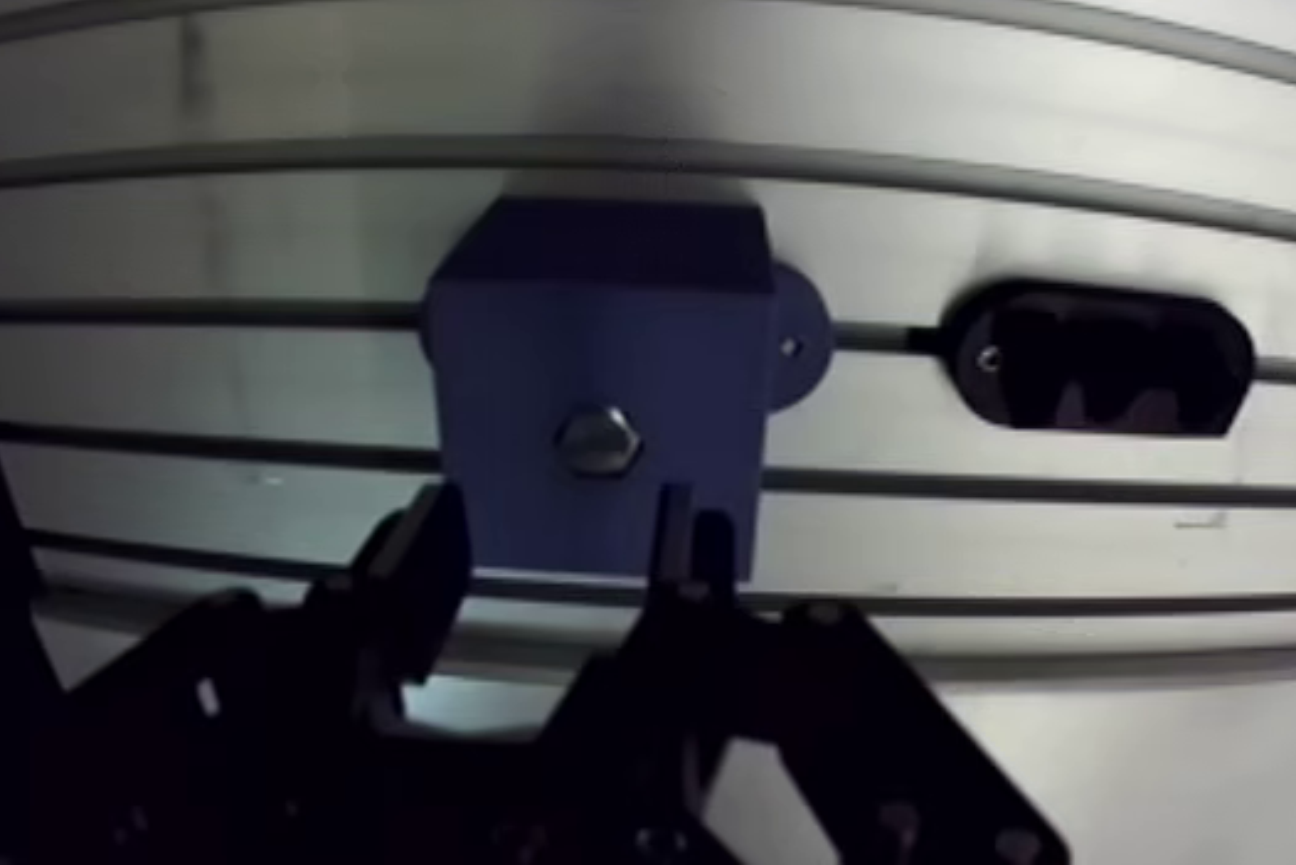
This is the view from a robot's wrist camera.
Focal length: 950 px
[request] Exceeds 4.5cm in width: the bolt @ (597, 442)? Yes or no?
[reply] No
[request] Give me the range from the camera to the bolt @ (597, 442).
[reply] That's 20.9cm.
